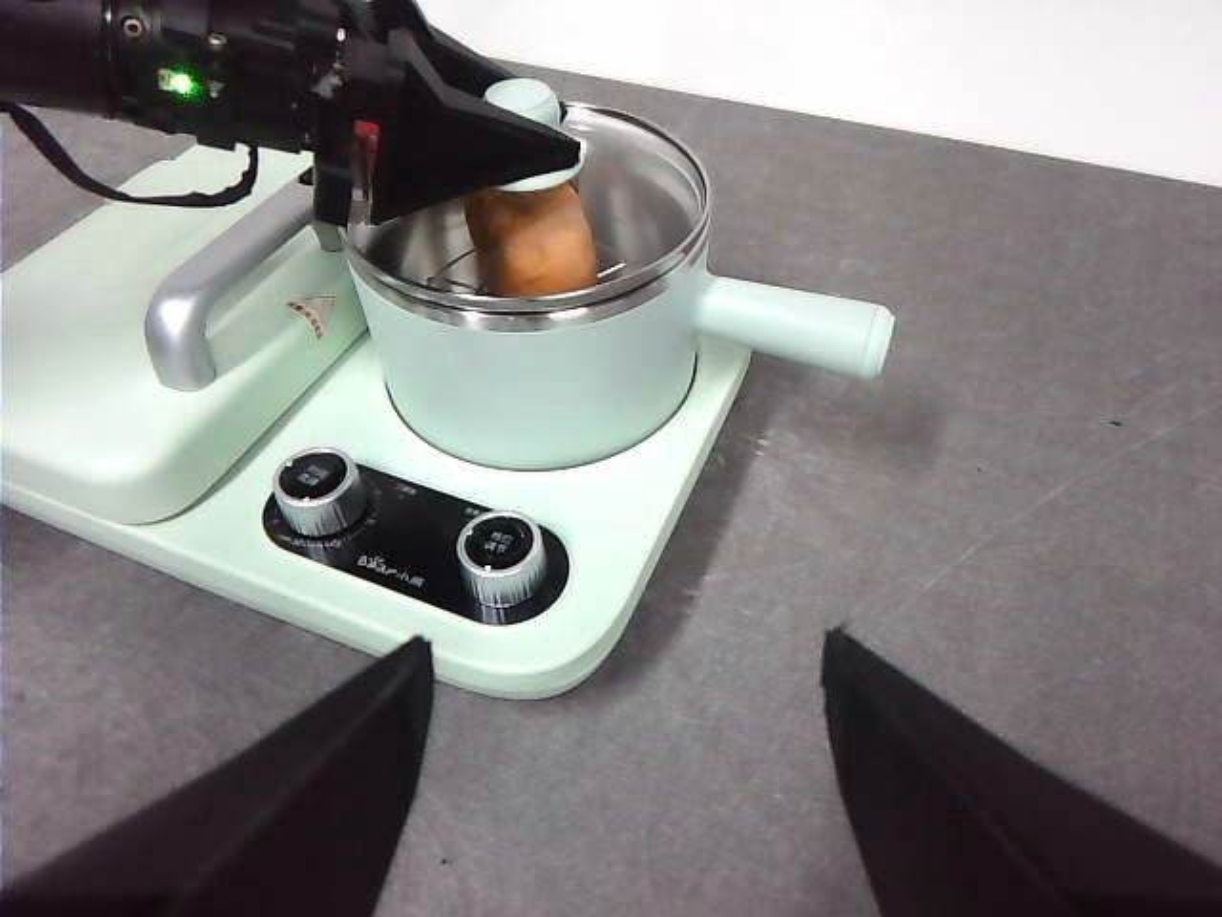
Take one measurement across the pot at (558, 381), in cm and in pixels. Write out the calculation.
Real size ~ 15.0 cm
Edge pixels: (567, 112), (661, 425)
Size in pixels = sqrt((661 - 567)**2 + (425 - 112)**2) = 327 px
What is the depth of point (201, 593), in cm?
40.3
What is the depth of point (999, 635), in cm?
38.8
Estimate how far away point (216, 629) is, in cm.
39.0
